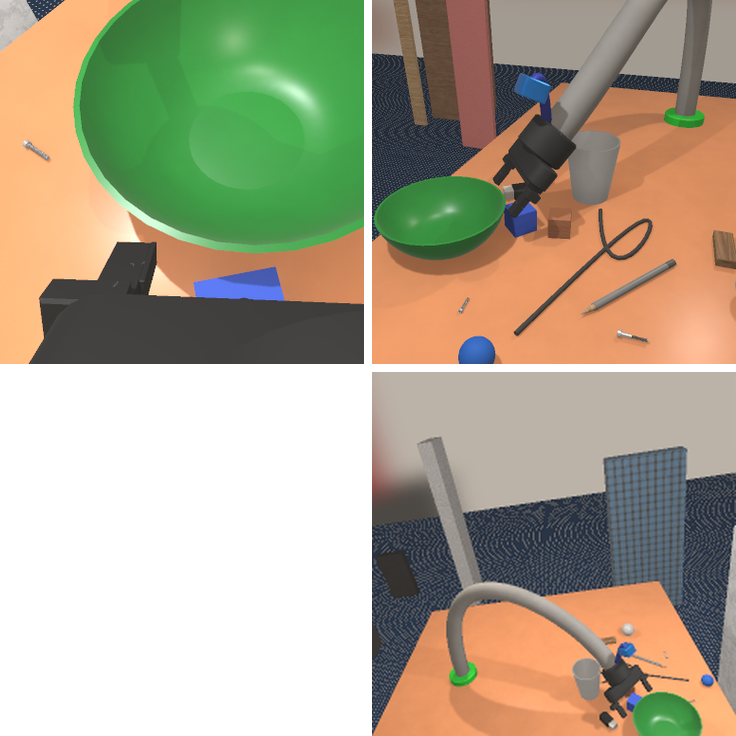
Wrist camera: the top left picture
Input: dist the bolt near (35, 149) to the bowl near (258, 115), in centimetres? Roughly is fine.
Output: Roughly 13 cm in a straight line.
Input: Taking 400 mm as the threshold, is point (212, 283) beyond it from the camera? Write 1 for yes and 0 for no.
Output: 0
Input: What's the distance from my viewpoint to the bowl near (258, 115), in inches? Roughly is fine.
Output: About 8 in.
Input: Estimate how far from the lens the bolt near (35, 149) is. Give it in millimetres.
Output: 224 mm or so.
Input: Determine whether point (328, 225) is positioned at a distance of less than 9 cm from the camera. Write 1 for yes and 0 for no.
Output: 0
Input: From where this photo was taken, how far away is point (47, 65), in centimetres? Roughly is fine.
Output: About 26 cm.
